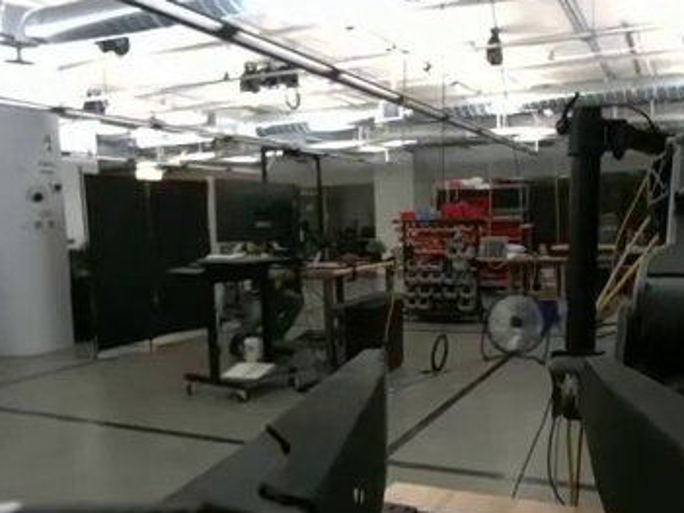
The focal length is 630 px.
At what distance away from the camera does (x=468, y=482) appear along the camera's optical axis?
2.762 meters

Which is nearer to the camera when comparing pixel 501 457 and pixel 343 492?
pixel 343 492

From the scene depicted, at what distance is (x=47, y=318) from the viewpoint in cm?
508.4

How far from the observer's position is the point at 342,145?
18.709 feet

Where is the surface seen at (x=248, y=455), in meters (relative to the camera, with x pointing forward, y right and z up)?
(0.071, -0.010, -0.022)

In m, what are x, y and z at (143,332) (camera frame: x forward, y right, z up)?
(4.781, -1.402, -0.551)

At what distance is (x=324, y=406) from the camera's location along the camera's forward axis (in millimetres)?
83

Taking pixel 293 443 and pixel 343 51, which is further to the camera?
pixel 343 51

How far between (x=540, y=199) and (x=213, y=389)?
2.873 metres

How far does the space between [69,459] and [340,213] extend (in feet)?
9.658

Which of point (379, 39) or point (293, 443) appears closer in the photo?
point (293, 443)

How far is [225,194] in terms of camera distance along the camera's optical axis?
16.079 feet

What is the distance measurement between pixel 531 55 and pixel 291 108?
6.924 ft

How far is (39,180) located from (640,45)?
4.801 meters

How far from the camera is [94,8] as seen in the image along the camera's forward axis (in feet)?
14.560

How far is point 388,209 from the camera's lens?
217.90 inches

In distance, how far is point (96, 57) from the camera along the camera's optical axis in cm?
559.5

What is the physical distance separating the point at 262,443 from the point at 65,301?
18.165 feet

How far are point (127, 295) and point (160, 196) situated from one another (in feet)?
2.520

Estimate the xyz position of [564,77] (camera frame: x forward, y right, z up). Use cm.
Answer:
(531.3, 193.9, 156.8)

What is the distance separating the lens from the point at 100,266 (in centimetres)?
466.3

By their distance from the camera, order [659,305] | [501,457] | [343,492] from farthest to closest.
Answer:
[501,457]
[659,305]
[343,492]

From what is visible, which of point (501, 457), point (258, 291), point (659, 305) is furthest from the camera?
point (258, 291)
